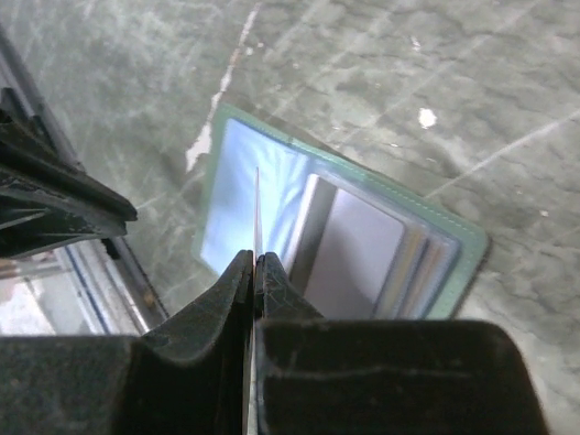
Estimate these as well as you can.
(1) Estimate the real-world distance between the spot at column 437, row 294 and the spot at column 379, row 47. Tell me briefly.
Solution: Best guess: 4.1 inches.
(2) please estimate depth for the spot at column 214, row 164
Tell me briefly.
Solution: Depth: 10.5 inches.
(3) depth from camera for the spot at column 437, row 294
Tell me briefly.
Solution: 6.6 inches or so.
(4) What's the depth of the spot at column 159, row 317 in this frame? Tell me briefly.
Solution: Close to 13.2 inches.
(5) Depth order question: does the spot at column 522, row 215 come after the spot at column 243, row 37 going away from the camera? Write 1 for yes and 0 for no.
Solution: 0
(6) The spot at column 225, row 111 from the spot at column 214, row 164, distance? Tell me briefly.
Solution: About 1.3 inches apart.
